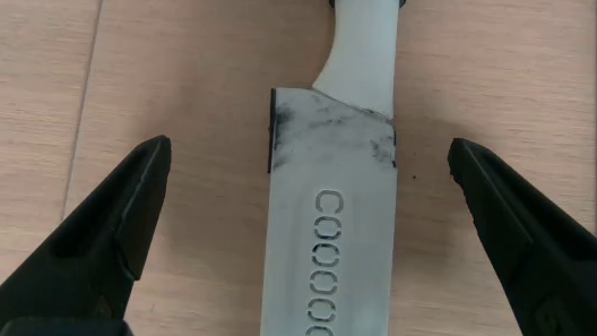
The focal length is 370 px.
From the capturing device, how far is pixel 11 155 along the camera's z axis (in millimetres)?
150

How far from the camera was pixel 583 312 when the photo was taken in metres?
0.076

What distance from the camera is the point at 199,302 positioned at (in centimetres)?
14.1

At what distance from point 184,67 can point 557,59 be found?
0.159 metres

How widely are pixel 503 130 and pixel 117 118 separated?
16.1 centimetres

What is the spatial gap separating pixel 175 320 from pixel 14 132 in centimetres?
10.6

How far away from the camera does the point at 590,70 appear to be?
6.10 inches

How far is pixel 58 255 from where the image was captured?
0.078m

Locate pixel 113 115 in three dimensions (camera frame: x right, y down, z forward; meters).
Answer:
(-0.079, -0.022, 0.153)

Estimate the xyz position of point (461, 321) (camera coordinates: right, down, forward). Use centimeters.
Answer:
(6.1, 5.8, 14.0)

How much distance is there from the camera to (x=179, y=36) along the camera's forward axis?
15.9 cm

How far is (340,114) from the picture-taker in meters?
0.129

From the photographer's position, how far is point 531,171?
14.9 centimetres

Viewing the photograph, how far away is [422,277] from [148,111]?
0.129 m
